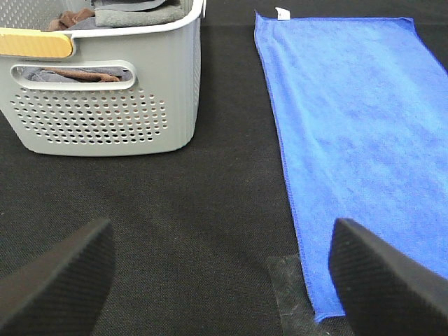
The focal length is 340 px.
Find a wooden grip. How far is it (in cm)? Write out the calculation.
Pixel: (35, 43)
Opposite edges: (36, 58), (38, 30)
Span in the image = sqrt((38 - 36)**2 + (58 - 30)**2) = 28 px
Real span ~ 2.6 cm
Depth = focal length * real span / span in the image = 340 * 2.6 / 28 = 31.6 cm
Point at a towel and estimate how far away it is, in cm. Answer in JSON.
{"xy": [356, 132], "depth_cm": 51.0}
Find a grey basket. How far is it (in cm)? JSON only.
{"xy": [105, 105], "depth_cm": 39.1}
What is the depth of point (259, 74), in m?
0.60
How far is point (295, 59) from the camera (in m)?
0.63
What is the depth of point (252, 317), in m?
0.34
